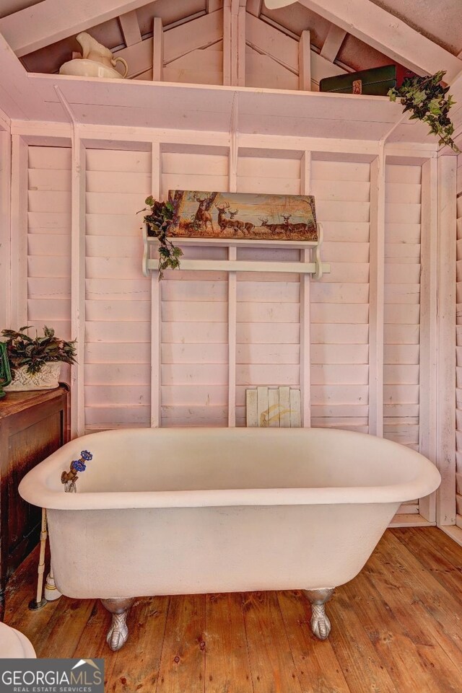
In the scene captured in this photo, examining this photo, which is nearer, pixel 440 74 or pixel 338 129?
pixel 440 74

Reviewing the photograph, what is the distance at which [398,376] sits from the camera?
2.15 meters

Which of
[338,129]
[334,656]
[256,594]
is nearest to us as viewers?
[334,656]

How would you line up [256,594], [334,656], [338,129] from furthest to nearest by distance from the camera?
[338,129]
[256,594]
[334,656]

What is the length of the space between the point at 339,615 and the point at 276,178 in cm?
215

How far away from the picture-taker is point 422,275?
210cm

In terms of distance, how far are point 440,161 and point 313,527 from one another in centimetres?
213

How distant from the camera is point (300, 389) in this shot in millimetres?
2045

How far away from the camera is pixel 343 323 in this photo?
2.11 m

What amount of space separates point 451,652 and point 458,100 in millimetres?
2344

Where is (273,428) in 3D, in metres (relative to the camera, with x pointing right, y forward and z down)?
(0.21, 1.79, 0.42)

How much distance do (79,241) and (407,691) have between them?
225 cm

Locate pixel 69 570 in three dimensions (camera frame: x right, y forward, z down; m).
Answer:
(-0.52, 1.13, 0.72)

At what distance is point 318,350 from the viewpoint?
209 cm

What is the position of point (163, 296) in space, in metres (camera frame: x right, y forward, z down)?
(-0.39, 2.02, -0.29)

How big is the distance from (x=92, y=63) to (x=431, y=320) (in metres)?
2.20

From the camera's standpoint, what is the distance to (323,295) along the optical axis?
2.10m

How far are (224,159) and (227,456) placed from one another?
1660 mm

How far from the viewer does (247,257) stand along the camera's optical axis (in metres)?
2.04

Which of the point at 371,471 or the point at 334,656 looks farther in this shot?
the point at 371,471

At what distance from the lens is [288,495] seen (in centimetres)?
108

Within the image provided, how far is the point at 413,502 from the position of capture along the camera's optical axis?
6.88ft

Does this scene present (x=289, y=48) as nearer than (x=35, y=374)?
No
